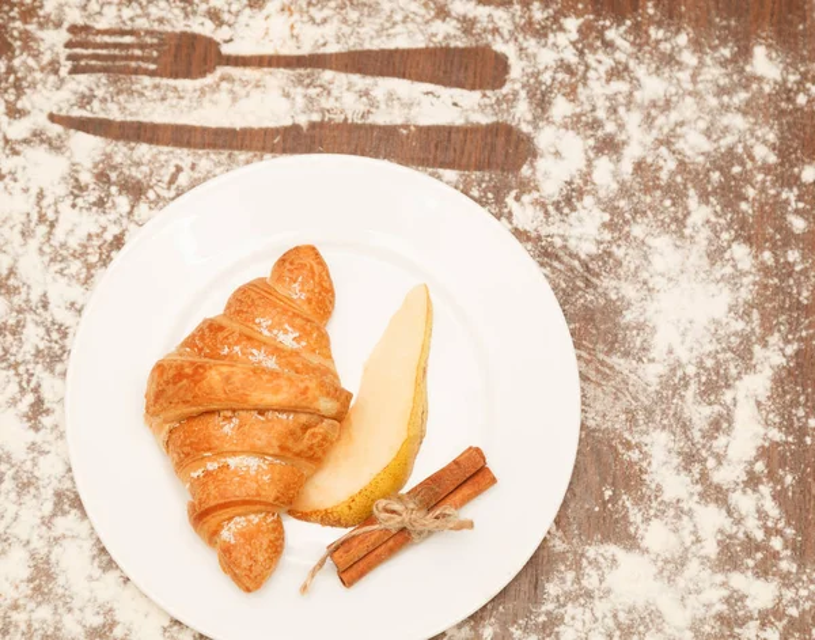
Prompt: Is the twine bow small enough across to fit a 0.9 cm opening? (Y/N)
Response: N

Prompt: How wide is the bundle of cinnamon sticks, so I know how far to open the claw? [cm]
Response: 2.1 cm

Prompt: Can I get the width of the pear slice? [cm]
Response: 3.4 cm

Prompt: How broad is the croissant? [cm]
Response: 8.1 cm

